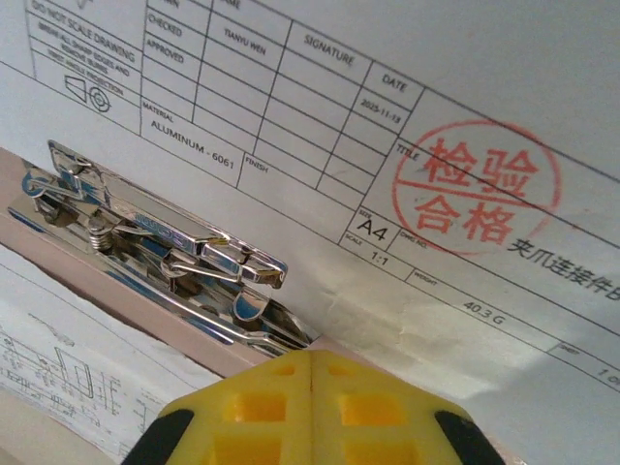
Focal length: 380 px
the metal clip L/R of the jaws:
Left.
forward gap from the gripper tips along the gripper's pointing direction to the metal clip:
2.1 centimeters.
